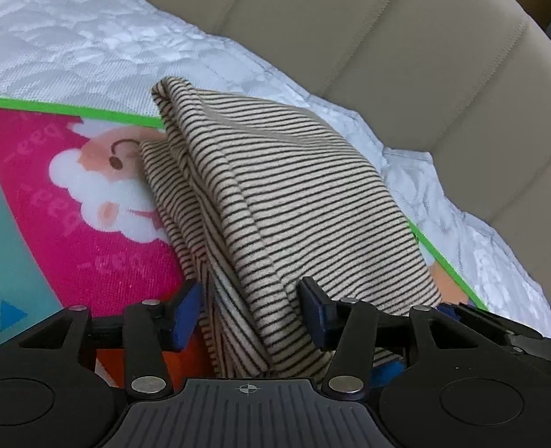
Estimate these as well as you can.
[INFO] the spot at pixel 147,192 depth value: 20.7 cm.
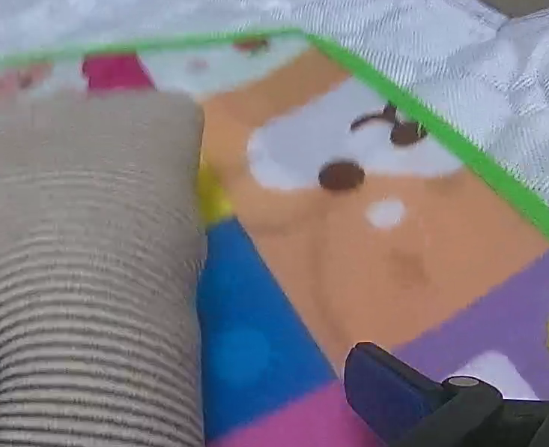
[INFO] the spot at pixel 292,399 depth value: 18.8 cm.
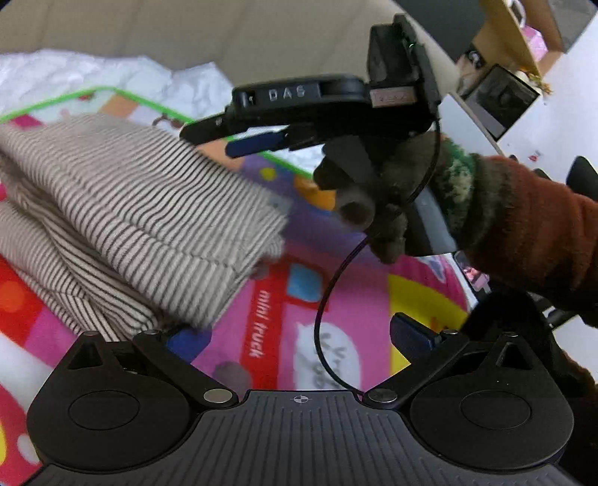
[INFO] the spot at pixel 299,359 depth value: 21.6 cm.
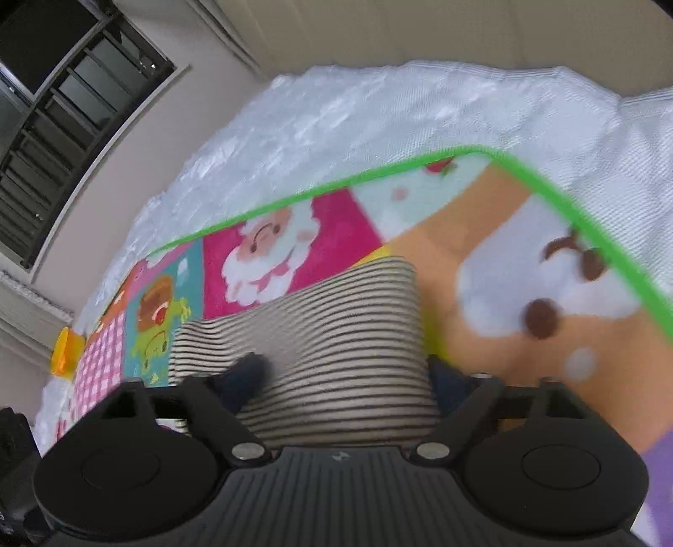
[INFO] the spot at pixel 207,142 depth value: 67.5 cm.
